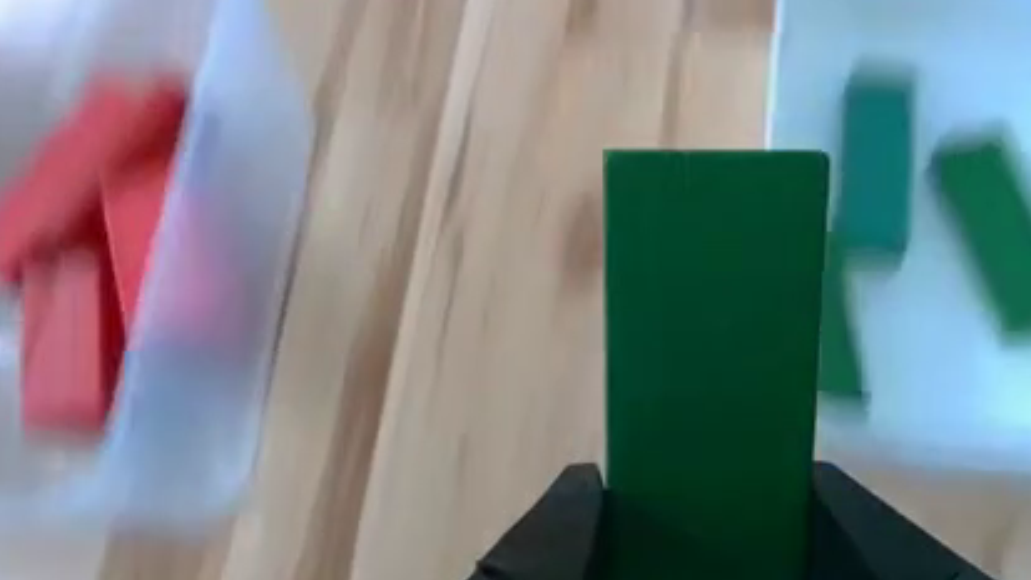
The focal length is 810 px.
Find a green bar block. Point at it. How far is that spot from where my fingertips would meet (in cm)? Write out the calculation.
Where the fingertips would meet: at (703, 509), depth ≈ 11.0 cm
Green bar block: at (713, 212), depth ≈ 8.9 cm
Forward = object depth - fingertip depth = 8.9 - 11.0 = -2.1 cm
Right of the fingertips ≈ -0.1 cm
Down from the fingertips ≈ -3.6 cm
Distance = √(forward² + right² + down²) = √((-2.1)² + (-0.1)² + (-3.6)²) = 4.2 cm
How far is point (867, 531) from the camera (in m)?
0.085
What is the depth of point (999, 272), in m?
0.279
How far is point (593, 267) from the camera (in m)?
0.298
